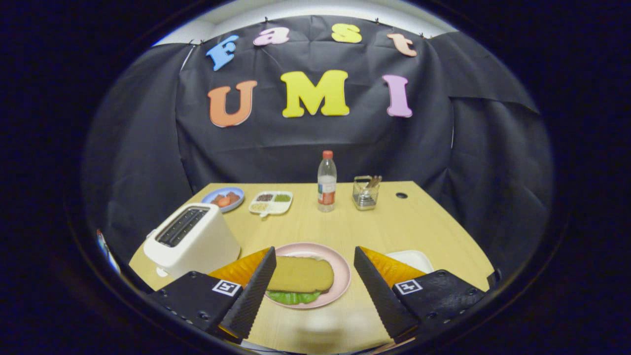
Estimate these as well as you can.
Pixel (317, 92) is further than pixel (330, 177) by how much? around 8.8 inches
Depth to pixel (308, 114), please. around 31.0 inches
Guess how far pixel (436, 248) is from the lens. around 13.2 inches
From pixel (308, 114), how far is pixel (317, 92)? around 6.1 inches
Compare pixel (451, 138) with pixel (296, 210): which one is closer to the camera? pixel (296, 210)
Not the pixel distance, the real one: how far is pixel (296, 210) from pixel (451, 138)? around 42.6 inches
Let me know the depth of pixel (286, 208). around 22.0 inches
